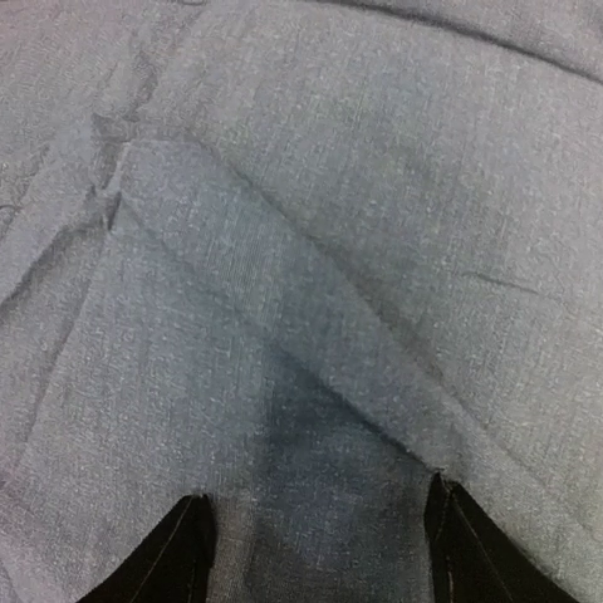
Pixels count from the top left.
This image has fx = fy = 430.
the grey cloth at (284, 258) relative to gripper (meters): left: 0.008; up: 0.049; forward: 0.040
